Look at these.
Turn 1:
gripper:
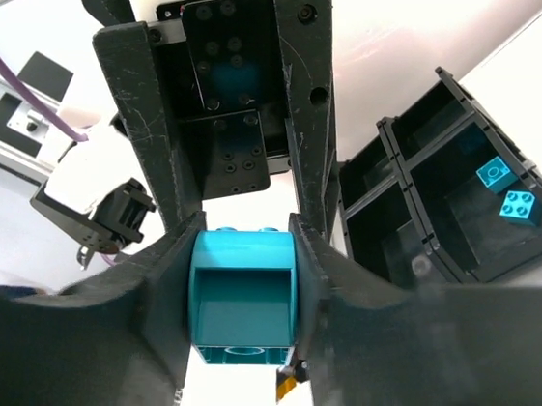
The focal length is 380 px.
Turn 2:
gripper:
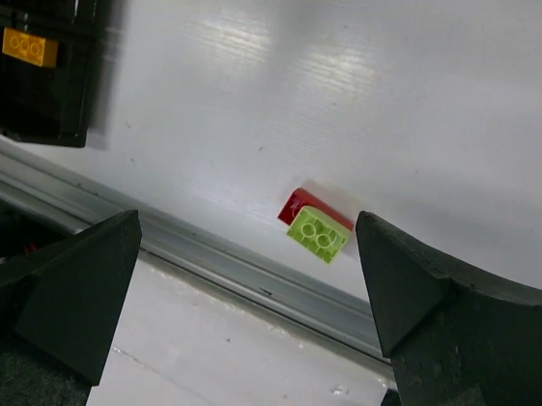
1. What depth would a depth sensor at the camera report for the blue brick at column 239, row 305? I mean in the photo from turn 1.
11.1 cm from the camera.
